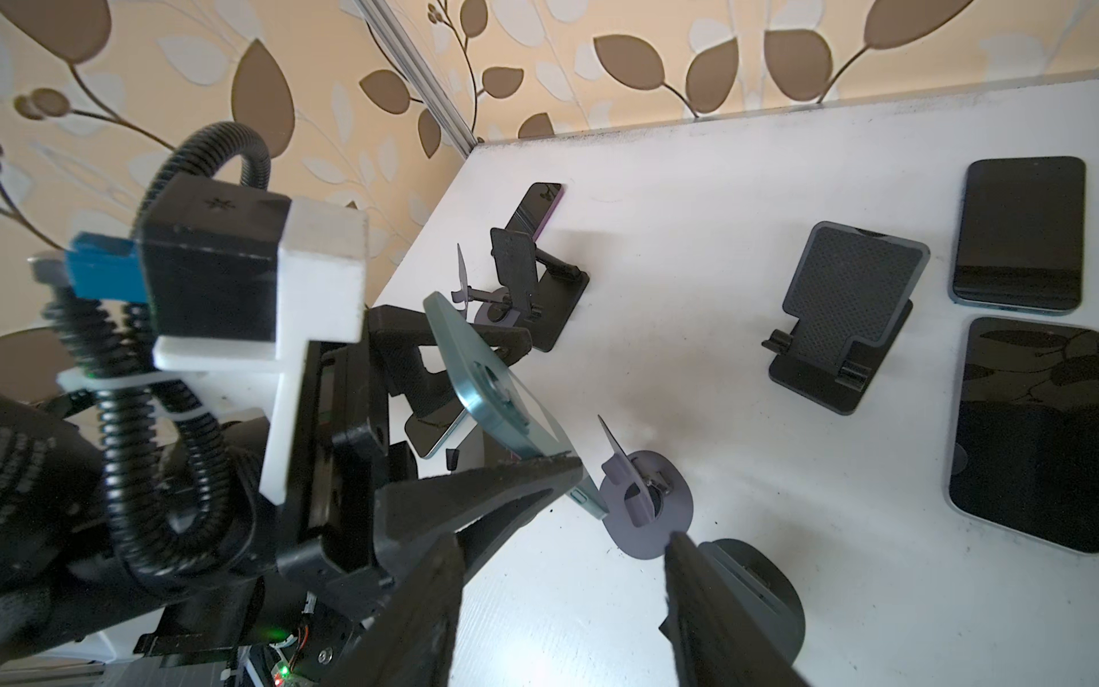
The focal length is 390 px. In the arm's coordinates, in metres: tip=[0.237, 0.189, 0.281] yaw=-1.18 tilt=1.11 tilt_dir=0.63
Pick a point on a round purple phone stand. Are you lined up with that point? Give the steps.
Round purple phone stand: at (644, 511)
Where the gripper would land if lowered vertically: (711, 599)
Gap right in the image ≈ -0.043 m
Gap up in the image ≈ 0.062 m
Image right, in the arm's axes = (cos(yaw), sin(yaw)) = (cos(-1.18), sin(-1.18)) = (0.381, -0.925)
Image up, in the arm's axes = (-sin(yaw), cos(yaw)) = (0.925, 0.381)
Move = gap right × image right + gap up × image up = -0.043 × (0.381, -0.925) + 0.062 × (0.925, 0.381) = (0.041, 0.063) m
Target = tip + move = (0.237, 0.189) + (0.041, 0.063) = (0.278, 0.252) m
Length of the move = √(0.041² + 0.063²) = 0.075 m
Lined up (within 0.02 m)? 0.075 ≥ 0.02, so no
